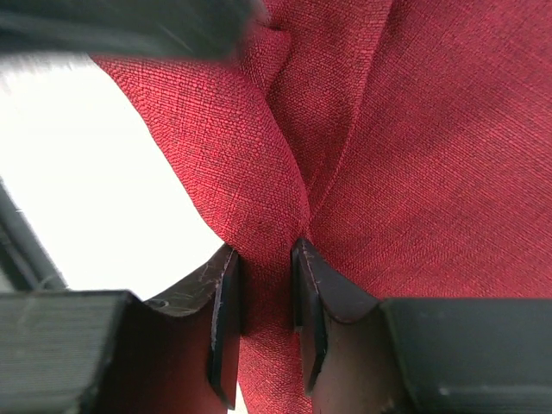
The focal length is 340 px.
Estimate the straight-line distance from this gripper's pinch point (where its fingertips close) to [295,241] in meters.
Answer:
0.026

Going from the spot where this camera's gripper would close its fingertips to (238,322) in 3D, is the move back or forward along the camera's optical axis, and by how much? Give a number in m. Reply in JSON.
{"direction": "back", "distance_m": 0.037}

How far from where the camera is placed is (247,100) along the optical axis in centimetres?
10.8

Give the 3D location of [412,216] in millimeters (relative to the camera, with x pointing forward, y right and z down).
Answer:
(138, 55, 4)

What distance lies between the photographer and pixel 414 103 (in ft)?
0.413

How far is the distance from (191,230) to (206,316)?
103 mm

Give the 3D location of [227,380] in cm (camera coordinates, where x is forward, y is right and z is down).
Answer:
(8.9, -1.3, 4.6)

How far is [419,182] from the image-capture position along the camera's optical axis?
133mm

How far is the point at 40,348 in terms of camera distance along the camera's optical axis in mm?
31

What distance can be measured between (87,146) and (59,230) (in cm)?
5.4

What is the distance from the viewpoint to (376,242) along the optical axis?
0.143m

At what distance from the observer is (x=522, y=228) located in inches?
5.17

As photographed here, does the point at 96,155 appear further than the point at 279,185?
Yes

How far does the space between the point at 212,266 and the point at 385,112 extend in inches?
3.35

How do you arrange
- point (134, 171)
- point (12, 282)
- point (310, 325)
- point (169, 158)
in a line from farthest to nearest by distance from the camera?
point (12, 282) > point (134, 171) > point (169, 158) > point (310, 325)

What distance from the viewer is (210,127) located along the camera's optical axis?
10.5 centimetres

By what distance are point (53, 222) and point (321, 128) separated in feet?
0.505

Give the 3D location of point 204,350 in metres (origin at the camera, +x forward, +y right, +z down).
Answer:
(0.064, -0.014, 0.027)

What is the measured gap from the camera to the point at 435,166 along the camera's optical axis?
0.131 meters

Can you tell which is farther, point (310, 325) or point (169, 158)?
point (169, 158)

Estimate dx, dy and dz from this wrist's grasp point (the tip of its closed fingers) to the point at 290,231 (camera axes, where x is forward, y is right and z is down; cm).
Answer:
(-2.9, 0.7, -0.9)

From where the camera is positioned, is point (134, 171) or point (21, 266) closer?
point (134, 171)

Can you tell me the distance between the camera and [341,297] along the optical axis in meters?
0.081

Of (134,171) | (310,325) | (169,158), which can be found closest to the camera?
(310,325)

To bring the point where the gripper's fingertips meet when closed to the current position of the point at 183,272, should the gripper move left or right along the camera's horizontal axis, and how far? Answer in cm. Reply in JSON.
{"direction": "left", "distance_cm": 4.6}

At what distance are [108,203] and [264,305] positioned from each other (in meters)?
0.102

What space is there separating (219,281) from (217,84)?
0.059 meters
